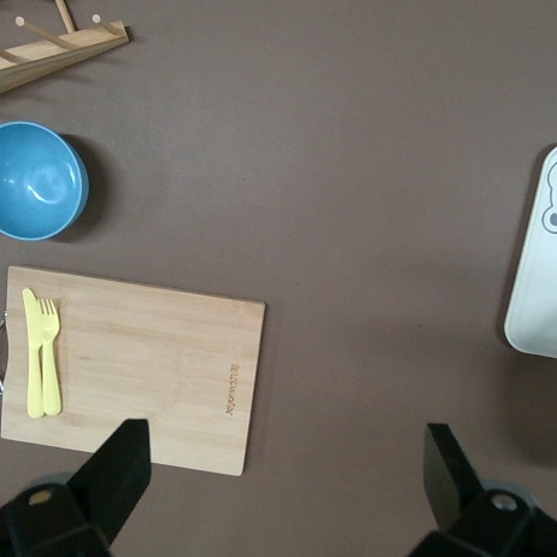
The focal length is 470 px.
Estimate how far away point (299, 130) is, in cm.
57.1
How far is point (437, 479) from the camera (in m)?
0.135
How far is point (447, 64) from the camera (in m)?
0.556
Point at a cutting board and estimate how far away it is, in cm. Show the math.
Pixel: (164, 357)
Endpoints: (8, 352), (253, 389)
Size in the image = √((253 - 8)² + (389 - 352)²) = 248 px
Real size ≈ 32.3 cm
Depth = focal length · real size / size in the image = 470 · 32.3 / 248 = 61.2 cm
